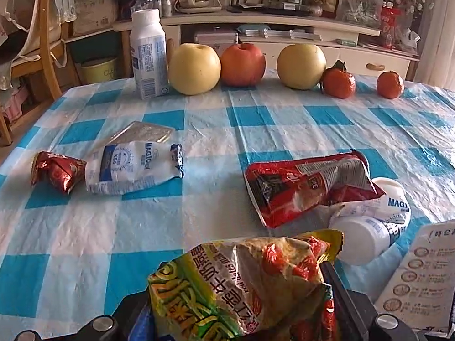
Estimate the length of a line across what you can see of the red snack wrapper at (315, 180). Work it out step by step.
Actual size ≈ 9.6 cm
Edge pixels: (251, 199), (367, 165)
Apparent size = √((367 − 251)² + (199 − 165)²) = 121 px
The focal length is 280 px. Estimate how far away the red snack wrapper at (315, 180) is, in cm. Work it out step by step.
Distance = focal length × actual size / apparent size = 280 × 9.6 / 121 = 22.2 cm
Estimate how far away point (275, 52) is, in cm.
132.0
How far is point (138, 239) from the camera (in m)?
0.200
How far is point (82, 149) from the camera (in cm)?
28.6
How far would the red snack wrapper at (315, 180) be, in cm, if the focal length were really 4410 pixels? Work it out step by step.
Distance = focal length × actual size / apparent size = 4410 × 9.6 / 121 = 349.9 cm
